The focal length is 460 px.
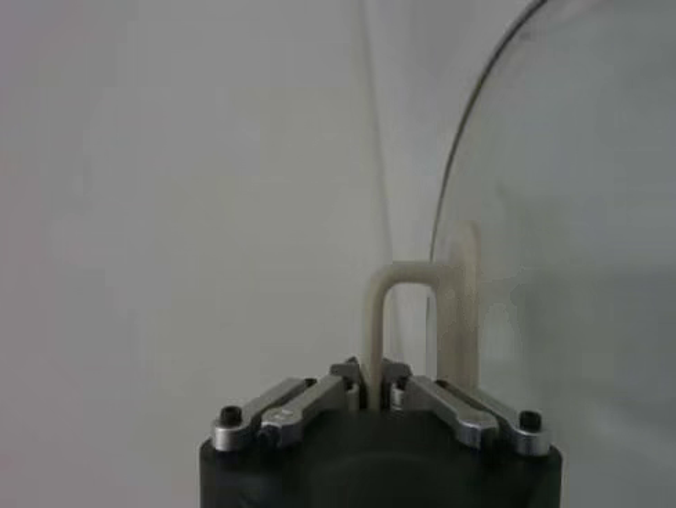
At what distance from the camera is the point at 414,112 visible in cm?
37.5

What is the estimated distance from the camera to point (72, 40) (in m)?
0.48

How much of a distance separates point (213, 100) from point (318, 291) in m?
0.24

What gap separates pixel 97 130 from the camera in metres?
0.49

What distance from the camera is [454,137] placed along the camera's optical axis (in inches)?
11.81

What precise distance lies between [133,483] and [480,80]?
0.51 m

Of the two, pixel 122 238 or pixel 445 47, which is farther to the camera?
pixel 122 238

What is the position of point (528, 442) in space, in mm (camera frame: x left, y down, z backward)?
(-62, 61, -144)

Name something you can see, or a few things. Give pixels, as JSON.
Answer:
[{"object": "glass", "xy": [625, 247]}]

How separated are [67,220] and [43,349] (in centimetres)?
13.6

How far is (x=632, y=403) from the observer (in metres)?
0.17

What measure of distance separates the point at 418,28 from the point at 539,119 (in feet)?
0.58

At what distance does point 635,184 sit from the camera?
0.15 metres

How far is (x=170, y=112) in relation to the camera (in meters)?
0.49

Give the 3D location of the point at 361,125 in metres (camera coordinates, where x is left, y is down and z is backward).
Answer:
(-0.027, -0.146, -0.517)

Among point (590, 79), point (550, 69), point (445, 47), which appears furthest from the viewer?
point (445, 47)

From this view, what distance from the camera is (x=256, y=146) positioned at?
0.50 metres

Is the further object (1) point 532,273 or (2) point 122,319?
(2) point 122,319
